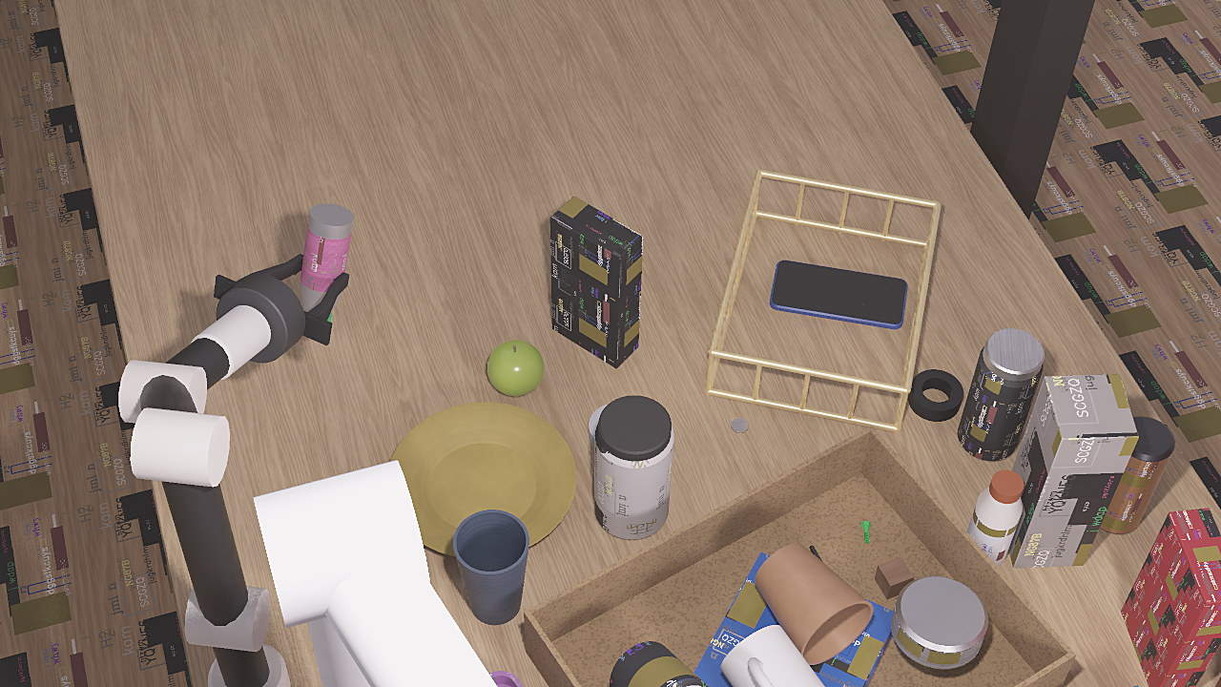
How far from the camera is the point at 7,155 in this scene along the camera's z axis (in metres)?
3.346

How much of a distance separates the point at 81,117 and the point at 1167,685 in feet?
4.528

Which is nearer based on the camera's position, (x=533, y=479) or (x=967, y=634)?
(x=967, y=634)

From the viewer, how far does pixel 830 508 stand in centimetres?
171.6

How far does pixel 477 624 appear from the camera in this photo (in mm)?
1630

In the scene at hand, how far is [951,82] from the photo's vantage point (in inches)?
138.49

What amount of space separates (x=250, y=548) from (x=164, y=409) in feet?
1.354

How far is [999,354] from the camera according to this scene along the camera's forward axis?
165.5cm

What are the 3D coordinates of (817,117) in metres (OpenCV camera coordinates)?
(0.251, -0.275, 2.076)

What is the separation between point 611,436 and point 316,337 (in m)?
0.292

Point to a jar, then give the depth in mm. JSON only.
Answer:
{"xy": [632, 467], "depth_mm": 1590}

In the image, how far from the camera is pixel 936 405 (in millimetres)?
1778

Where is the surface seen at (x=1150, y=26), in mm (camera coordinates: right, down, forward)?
(1153, -677, 3638)

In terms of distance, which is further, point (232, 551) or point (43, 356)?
point (43, 356)

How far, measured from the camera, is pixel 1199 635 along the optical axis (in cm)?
150.1

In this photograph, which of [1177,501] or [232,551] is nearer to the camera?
[232,551]

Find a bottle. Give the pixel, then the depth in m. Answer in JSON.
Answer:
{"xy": [324, 252], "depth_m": 1.649}

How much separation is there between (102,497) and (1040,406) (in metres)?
1.793

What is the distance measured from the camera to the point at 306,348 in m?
1.838
